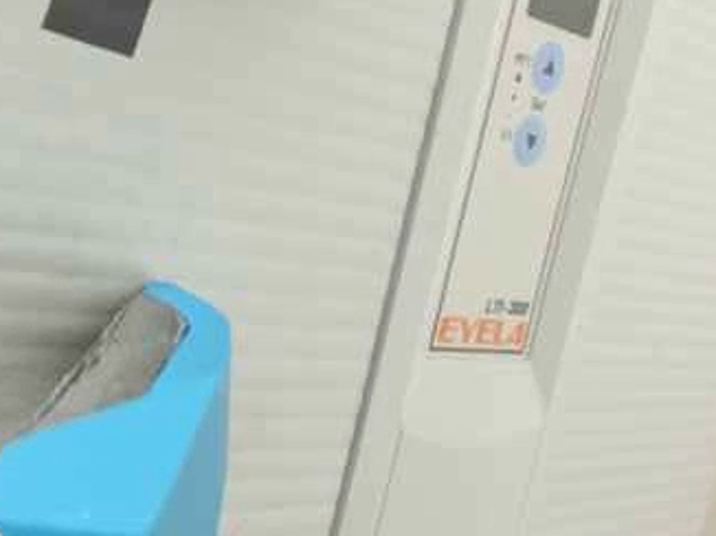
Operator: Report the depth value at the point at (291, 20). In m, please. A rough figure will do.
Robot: 0.14m.
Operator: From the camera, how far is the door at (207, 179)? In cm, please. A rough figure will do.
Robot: 13cm.
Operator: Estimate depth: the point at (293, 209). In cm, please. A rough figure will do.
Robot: 14cm.
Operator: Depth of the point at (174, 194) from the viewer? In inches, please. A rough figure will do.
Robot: 5in.
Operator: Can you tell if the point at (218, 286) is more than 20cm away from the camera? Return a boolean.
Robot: False
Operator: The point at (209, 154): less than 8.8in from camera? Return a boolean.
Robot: True
